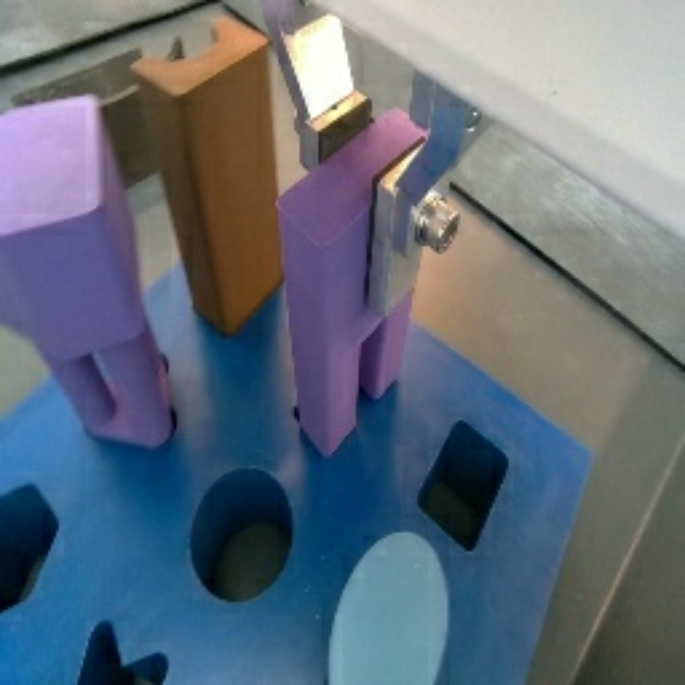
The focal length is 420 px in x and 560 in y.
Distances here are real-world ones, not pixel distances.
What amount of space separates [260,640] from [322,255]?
4.36 inches

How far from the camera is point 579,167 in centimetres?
6.2

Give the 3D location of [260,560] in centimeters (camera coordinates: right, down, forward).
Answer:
(-3.8, 8.3, 21.6)

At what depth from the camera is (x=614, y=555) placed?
0.733 feet

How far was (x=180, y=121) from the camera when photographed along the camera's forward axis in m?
0.154

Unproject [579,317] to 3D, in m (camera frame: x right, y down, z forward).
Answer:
(0.180, -0.016, 0.306)

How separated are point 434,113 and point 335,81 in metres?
0.047

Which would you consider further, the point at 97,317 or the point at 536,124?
the point at 97,317

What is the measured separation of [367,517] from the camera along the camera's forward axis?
179 millimetres

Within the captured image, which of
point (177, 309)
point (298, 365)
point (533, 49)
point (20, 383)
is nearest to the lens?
point (533, 49)

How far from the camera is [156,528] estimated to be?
0.174 meters

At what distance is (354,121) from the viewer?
0.138 metres

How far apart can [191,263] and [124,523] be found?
0.094m

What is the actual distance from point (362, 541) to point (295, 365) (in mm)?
62

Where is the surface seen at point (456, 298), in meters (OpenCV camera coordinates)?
(0.091, -0.026, 0.312)

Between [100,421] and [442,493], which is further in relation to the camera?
[442,493]

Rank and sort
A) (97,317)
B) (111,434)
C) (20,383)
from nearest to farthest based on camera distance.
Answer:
1. (97,317)
2. (111,434)
3. (20,383)

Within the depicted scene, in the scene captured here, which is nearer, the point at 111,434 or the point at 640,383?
the point at 111,434

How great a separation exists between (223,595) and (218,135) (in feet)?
0.531

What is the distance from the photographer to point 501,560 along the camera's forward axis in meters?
0.173

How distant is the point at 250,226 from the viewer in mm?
204

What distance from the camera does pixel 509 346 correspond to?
29.0 centimetres

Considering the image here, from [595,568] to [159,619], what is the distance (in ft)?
0.703
